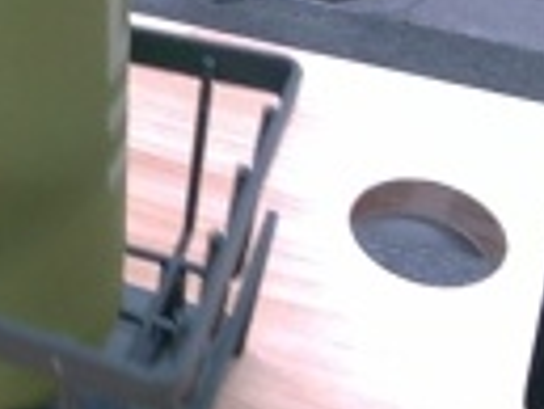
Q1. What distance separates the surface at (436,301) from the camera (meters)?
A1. about 0.298 m

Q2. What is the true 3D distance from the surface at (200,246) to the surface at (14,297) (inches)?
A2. about 5.6 in

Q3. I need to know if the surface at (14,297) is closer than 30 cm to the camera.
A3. yes

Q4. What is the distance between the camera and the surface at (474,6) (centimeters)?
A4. about 168.0 cm

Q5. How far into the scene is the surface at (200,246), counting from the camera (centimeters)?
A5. about 29.9 cm

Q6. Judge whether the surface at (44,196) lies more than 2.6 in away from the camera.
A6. yes

